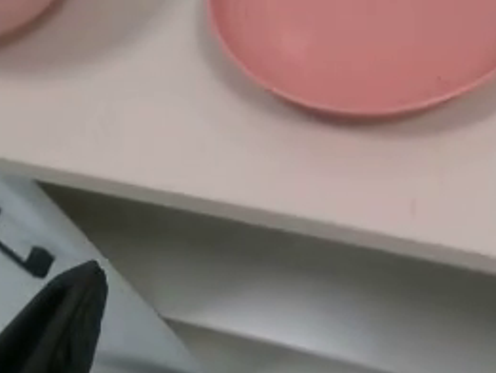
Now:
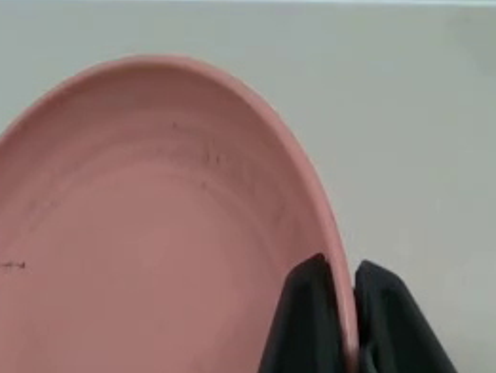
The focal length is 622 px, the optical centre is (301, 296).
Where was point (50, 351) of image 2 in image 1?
out of view
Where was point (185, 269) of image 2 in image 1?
out of view
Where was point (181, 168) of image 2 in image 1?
out of view
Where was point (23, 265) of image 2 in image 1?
out of view
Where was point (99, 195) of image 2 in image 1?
out of view
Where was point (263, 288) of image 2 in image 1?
out of view
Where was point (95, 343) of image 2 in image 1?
out of view
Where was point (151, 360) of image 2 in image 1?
out of view
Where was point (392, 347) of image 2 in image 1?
on the gripper
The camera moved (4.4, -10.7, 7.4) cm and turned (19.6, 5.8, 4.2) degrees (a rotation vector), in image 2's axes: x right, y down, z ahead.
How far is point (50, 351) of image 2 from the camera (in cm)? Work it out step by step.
Match in image 1: out of view, so can't triangulate
Depth: about 16.9 cm
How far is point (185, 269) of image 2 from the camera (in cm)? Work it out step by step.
Match in image 1: out of view, so can't triangulate
Depth: about 15.2 cm
